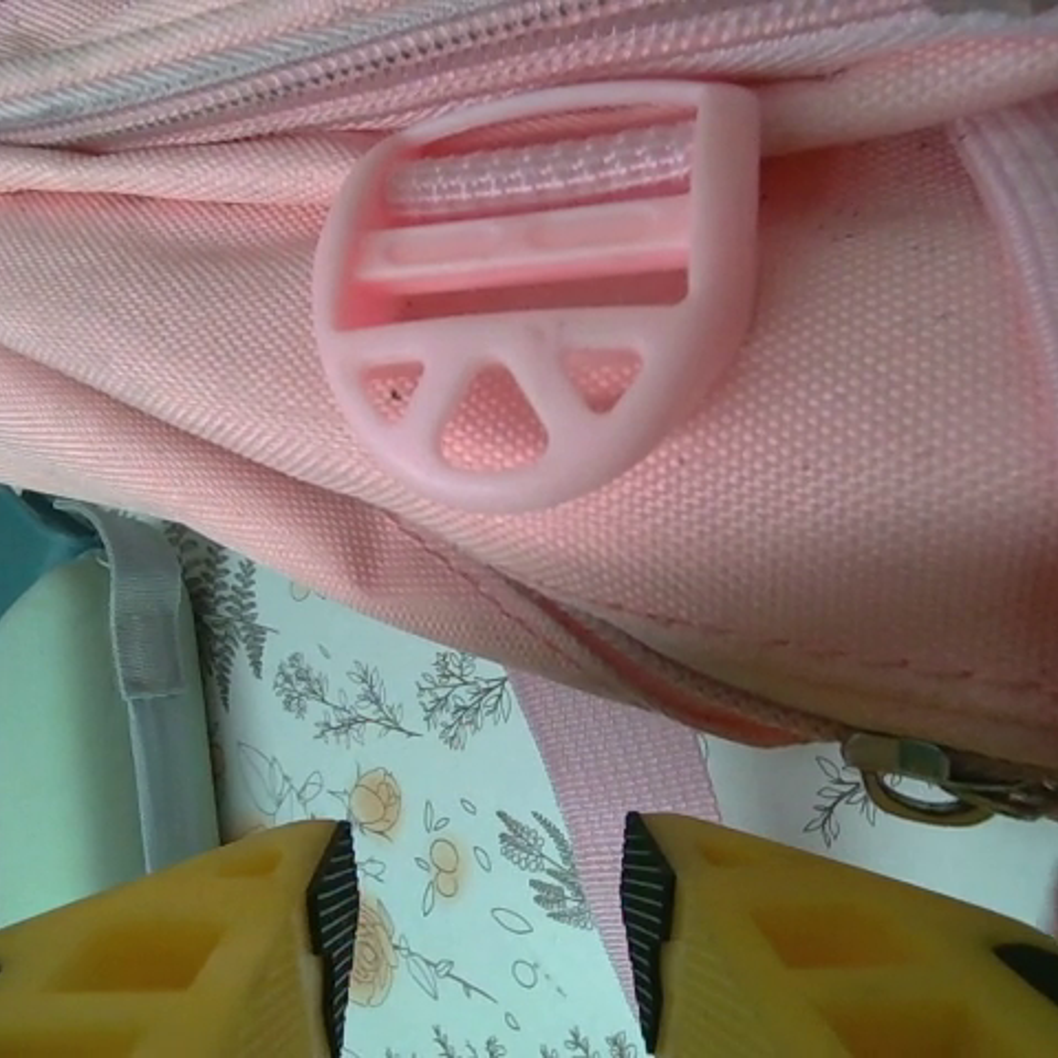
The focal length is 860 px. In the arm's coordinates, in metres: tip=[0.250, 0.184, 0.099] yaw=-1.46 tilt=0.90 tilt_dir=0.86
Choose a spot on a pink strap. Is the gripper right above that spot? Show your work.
Pink strap: at (613, 772)
Where the gripper would land: (786, 778)
Gap right in the image ~ -0.036 m
Gap up in the image ~ 0.000 m
Image right, in the arm's axes = (cos(yaw), sin(yaw)) = (cos(-1.46), sin(-1.46)) = (0.111, -0.994)
Image up, in the arm's axes = (-sin(yaw), cos(yaw)) = (0.994, 0.111)
Move = gap right * image right + gap up * image up = -0.036 * (0.111, -0.994) + 0.000 * (0.994, 0.111) = (-0.004, 0.036) m
New position = tip + move = (0.250, 0.184) + (-0.004, 0.036) = (0.246, 0.220) m
Distance to move = sqrt((-0.004)**2 + 0.036**2) = 0.036 m
Lined up (within 0.02 m)? 0.036 >= 0.02, so no
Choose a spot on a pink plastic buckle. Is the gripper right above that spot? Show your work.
Pink plastic buckle: at (527, 298)
Where the gripper would land: (786, 778)
Gap right in the image ~ 0.020 m (as if seen from straight overhead; perspective puts the point's pixel left of the landing spot)
Gap up in the image ~ 0.052 m
Image right, in the arm's axes = (cos(yaw), sin(yaw)) = (cos(-1.46), sin(-1.46)) = (0.111, -0.994)
Image up, in the arm's axes = (-sin(yaw), cos(yaw)) = (0.994, 0.111)
Move = gap right * image right + gap up * image up = 0.020 * (0.111, -0.994) + 0.052 * (0.994, 0.111) = (0.054, -0.014) m
New position = tip + move = (0.250, 0.184) + (0.054, -0.014) = (0.304, 0.170) m
Distance to move = sqrt(0.054**2 + (-0.014)**2) = 0.056 m
Lined up (within 0.02 m)? 0.056 >= 0.02, so no
